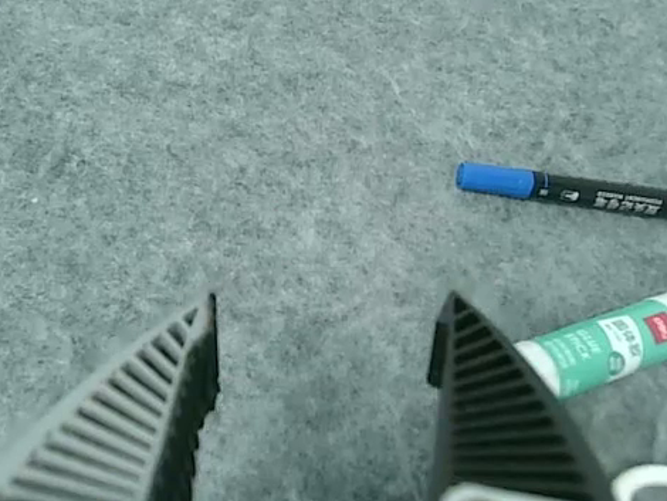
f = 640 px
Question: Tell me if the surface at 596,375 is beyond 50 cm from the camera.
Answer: no

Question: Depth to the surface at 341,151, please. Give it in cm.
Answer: 21.9

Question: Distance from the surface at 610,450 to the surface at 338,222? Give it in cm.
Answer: 10.4

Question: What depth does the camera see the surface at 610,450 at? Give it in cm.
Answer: 19.2

